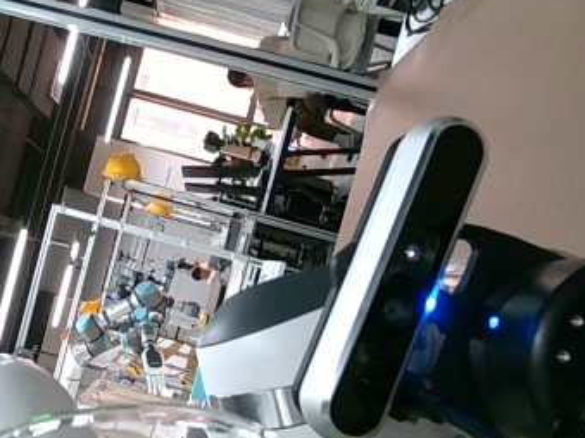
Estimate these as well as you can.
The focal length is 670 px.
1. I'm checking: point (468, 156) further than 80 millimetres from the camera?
Yes
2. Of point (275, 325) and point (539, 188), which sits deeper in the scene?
Point (539, 188)
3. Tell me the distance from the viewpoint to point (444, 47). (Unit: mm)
994 millimetres
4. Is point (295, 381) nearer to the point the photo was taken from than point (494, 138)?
Yes
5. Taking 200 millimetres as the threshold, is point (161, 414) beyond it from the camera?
No
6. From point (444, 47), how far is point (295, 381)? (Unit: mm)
877 millimetres
